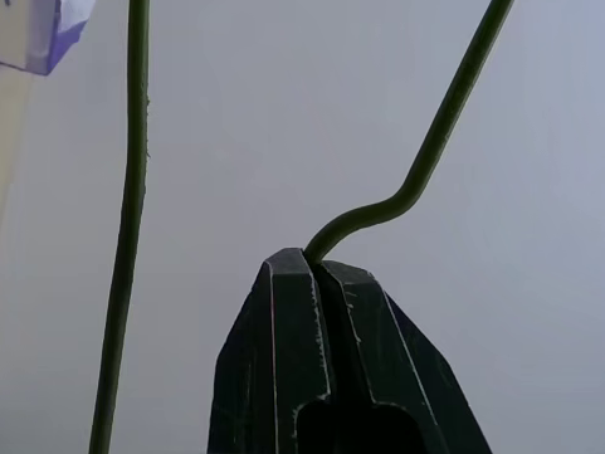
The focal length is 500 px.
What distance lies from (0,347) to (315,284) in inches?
26.82

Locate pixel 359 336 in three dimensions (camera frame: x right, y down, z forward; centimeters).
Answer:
(0.8, 1.5, 6.7)

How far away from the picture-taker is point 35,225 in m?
0.619

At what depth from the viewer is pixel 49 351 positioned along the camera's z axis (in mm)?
632

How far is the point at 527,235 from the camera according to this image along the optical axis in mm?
709

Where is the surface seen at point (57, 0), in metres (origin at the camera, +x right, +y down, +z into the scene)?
(-0.223, -0.207, 0.446)

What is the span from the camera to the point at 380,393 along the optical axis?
0.199 feet

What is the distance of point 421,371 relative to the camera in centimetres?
6.4

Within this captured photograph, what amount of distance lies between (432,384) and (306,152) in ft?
2.110

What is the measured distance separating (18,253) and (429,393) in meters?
0.670

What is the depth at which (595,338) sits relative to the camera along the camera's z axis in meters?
0.750

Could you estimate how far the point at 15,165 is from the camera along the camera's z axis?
60.8 cm

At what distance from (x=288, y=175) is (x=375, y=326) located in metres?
0.630

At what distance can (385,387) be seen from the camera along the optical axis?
61mm

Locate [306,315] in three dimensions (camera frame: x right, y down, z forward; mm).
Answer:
(1, 12, 70)

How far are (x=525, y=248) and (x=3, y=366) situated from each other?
28.29 inches

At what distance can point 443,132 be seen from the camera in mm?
93

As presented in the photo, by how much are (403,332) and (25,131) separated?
0.661 meters
